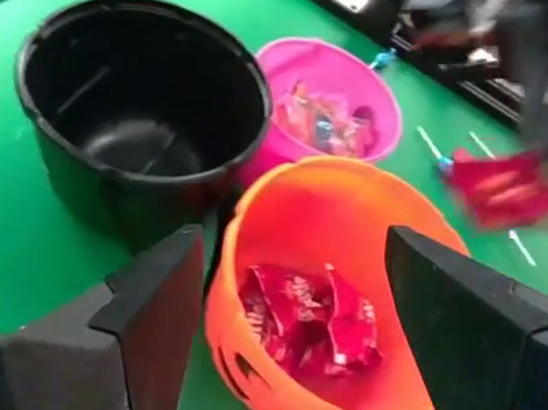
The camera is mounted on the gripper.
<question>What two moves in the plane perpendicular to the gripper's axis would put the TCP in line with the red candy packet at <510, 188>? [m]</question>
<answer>It's 0.12 metres to the right and 0.03 metres down in the gripper's frame.</answer>
